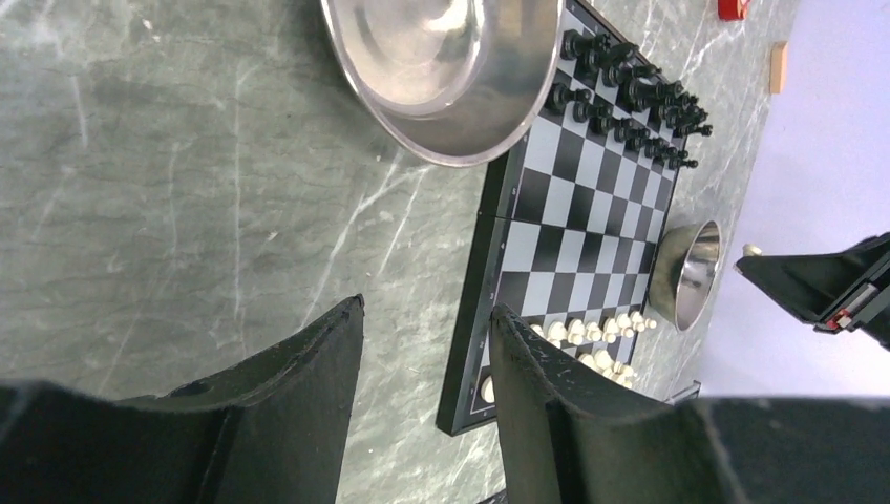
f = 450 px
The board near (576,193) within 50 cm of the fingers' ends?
yes

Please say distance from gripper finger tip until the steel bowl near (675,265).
roughly 41.4 cm

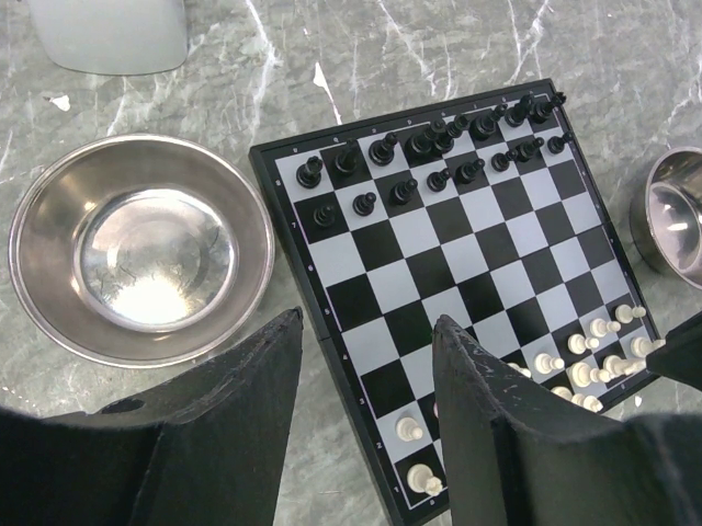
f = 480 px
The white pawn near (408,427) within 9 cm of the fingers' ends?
no

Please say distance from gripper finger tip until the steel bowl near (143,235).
roughly 22.0 cm

